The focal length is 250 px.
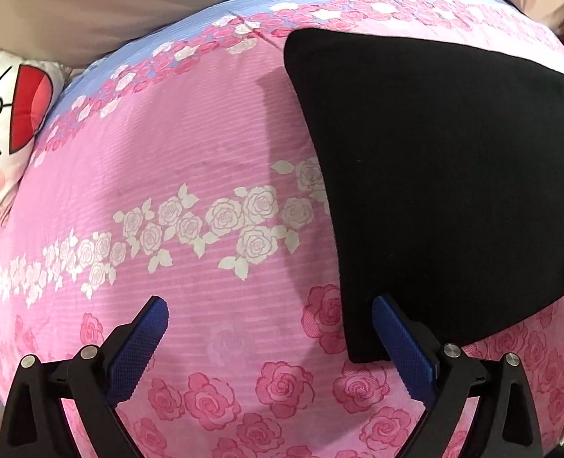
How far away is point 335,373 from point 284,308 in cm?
4.7

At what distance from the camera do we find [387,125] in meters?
0.138

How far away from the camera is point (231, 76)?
21.4 centimetres

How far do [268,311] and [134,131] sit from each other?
0.223m

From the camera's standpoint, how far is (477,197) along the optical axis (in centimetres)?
12.1

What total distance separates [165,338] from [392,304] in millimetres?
137

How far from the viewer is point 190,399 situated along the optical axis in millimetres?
126

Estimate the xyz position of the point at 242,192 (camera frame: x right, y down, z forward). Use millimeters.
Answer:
(-26, -24, 166)

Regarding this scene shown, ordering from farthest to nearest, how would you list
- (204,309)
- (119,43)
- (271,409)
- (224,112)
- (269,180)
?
(119,43) > (224,112) > (269,180) > (204,309) > (271,409)

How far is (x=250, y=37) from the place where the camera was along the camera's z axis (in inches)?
9.33

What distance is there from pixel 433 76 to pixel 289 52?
0.390ft

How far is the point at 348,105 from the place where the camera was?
0.146m

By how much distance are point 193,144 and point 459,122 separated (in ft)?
0.665

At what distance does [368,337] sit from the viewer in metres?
0.118

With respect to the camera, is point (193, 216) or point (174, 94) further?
point (174, 94)

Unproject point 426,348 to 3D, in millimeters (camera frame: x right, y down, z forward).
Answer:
(51, 41, 71)

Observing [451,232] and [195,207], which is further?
[195,207]

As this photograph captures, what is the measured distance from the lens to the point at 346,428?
107 mm

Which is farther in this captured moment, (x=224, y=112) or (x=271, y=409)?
(x=224, y=112)

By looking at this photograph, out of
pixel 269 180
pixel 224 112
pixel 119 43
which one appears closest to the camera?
pixel 269 180

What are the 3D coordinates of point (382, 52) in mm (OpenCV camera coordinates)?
(80, -136, 151)

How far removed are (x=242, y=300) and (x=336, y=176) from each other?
0.297 feet

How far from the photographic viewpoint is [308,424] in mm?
111
